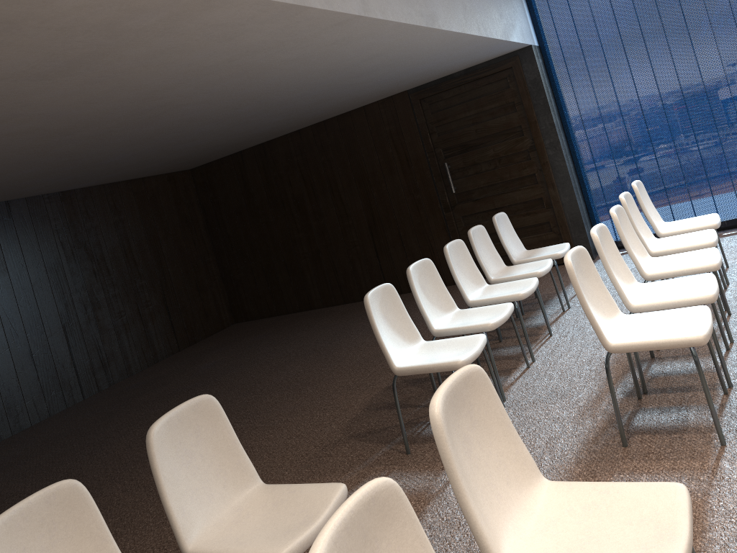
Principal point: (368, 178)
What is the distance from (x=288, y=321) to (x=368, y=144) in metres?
2.64

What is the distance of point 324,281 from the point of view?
8717mm

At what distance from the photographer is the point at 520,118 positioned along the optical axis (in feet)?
23.3

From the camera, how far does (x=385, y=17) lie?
155 inches

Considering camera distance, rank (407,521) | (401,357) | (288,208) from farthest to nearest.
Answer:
(288,208) > (401,357) > (407,521)

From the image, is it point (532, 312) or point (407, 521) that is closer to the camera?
point (407, 521)

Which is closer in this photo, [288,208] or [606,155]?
[606,155]

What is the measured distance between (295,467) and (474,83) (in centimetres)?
483

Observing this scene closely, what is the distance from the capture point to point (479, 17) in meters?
5.58

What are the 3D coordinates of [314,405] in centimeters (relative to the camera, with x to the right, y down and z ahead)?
(-41, 172, 479)

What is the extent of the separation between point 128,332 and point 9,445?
200 centimetres

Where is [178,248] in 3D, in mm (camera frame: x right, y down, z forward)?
(-2741, 1004, 9082)

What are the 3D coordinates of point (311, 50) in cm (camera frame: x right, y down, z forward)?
(-38, -85, 417)

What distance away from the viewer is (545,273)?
4.98 meters

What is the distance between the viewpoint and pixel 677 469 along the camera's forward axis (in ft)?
8.68

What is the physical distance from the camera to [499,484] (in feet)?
6.07

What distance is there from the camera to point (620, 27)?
6657 millimetres

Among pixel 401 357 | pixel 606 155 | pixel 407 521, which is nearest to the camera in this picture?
pixel 407 521

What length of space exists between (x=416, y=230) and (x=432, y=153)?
39.5 inches

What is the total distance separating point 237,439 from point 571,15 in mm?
5896

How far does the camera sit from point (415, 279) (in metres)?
4.24

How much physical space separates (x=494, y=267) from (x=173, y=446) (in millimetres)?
3523

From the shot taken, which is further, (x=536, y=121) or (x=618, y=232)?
(x=536, y=121)
